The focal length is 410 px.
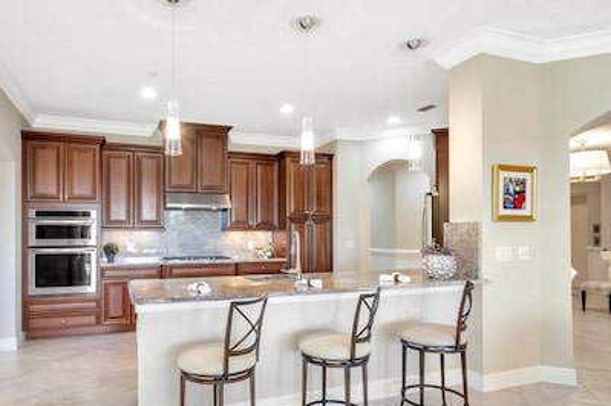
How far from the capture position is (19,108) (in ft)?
14.6

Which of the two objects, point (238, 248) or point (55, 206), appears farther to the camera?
point (238, 248)

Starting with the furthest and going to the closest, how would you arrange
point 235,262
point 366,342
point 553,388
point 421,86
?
1. point 235,262
2. point 421,86
3. point 553,388
4. point 366,342

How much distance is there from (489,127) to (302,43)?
168cm

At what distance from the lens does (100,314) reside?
4.94 meters

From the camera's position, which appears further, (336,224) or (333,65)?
(336,224)

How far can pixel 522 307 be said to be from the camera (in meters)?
3.70

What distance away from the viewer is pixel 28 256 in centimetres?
465

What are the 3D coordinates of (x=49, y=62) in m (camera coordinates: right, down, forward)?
(-2.37, -1.30, 3.52)

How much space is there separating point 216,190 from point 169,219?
0.92m

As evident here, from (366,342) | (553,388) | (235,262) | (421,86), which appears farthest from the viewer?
(235,262)

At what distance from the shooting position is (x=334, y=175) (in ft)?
21.3

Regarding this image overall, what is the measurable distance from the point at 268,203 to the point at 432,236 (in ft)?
7.92

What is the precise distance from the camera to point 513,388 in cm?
359

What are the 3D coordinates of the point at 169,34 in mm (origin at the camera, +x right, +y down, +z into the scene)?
(-1099, -1335, 3162)

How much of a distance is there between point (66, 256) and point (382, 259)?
5.74 metres

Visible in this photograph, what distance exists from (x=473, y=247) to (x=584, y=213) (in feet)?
25.2

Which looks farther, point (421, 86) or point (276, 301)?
point (421, 86)

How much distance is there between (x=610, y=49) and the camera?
3.67 metres

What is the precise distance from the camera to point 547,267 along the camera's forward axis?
3.76 m

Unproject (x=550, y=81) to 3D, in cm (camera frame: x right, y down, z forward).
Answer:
(204, -102, 380)

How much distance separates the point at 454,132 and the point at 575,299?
6381mm

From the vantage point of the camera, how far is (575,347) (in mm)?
4993
